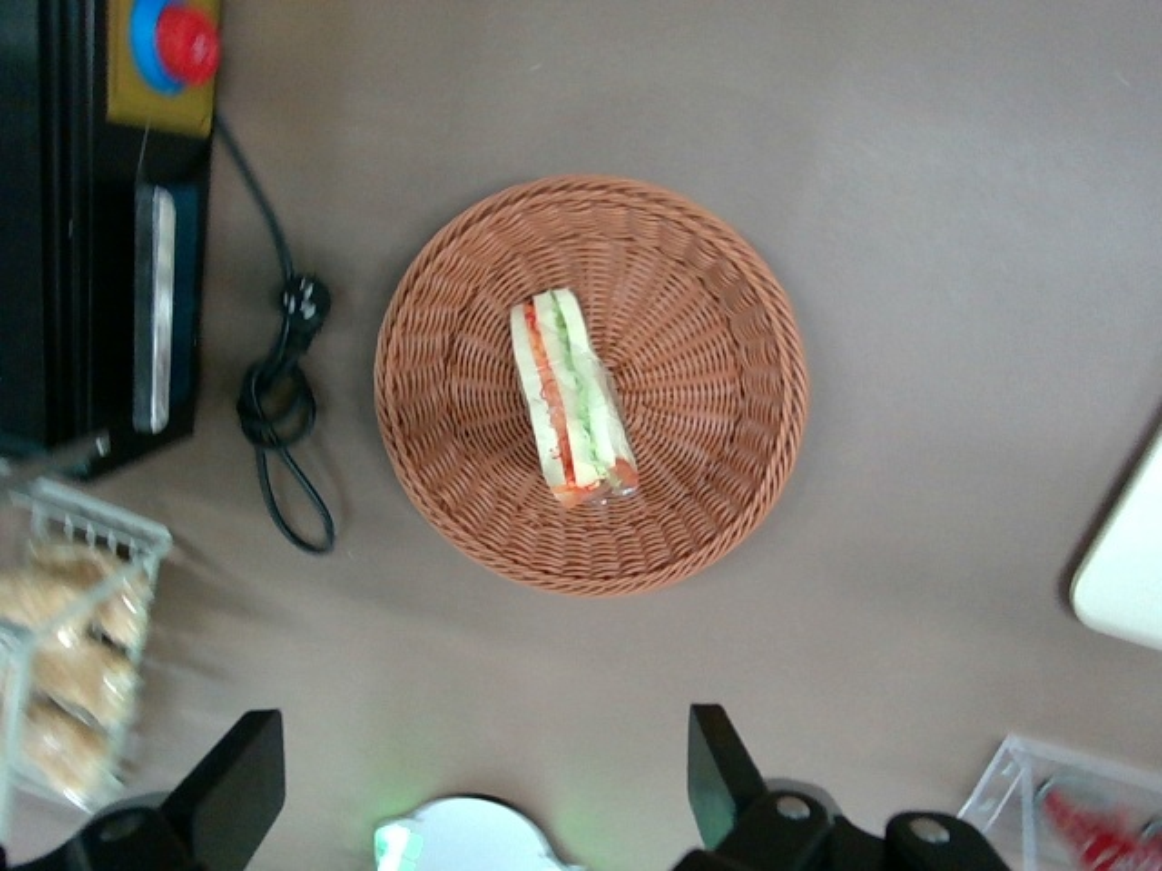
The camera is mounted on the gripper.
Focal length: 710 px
Could you tell me whether the sandwich would fit into a gap 2 centimetres wide? Yes or no?

no

I'm about to grab the basket. How wide is it in centimetres? Just the number.

29.2

Farther one, the sandwich or the tray?

tray

